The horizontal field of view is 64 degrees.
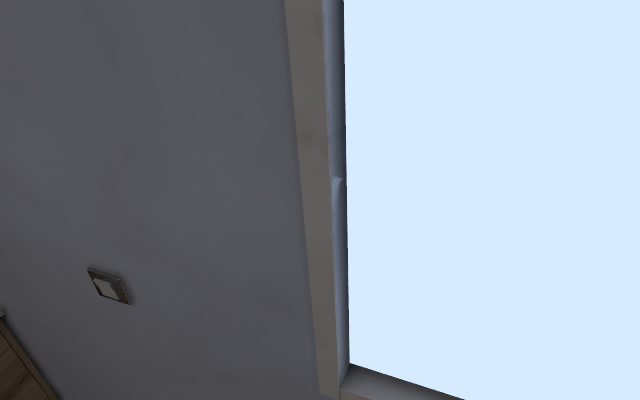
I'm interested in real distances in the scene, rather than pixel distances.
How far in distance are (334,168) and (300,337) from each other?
40.9 centimetres

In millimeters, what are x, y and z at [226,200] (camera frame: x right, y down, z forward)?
(-144, 1, 783)

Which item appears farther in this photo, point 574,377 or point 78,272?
point 78,272

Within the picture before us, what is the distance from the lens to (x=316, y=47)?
554mm

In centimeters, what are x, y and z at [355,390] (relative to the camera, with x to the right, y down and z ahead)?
(6.9, 37.1, 99.1)

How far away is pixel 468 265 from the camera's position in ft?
2.467

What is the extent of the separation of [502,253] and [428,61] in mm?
299

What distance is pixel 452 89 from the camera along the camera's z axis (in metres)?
0.592

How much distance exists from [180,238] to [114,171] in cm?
15.8

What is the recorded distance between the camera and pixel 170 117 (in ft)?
2.352

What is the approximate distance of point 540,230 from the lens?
667mm

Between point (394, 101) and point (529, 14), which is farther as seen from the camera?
point (394, 101)

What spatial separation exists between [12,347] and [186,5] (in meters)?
1.413

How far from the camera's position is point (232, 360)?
1109 millimetres

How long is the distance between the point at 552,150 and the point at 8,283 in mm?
1324

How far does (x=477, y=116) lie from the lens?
60.1 cm

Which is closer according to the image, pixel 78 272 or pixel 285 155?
pixel 285 155

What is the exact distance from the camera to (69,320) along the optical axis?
1.315m

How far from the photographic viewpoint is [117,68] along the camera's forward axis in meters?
0.697

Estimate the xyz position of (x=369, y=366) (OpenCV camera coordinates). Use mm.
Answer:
(99, 333, 1020)

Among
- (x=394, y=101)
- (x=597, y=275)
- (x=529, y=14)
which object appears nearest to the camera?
(x=529, y=14)

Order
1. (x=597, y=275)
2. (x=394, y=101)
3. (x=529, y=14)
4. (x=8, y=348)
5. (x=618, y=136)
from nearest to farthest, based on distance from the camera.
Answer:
(x=529, y=14), (x=618, y=136), (x=394, y=101), (x=597, y=275), (x=8, y=348)

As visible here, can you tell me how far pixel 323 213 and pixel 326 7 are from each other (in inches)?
11.13
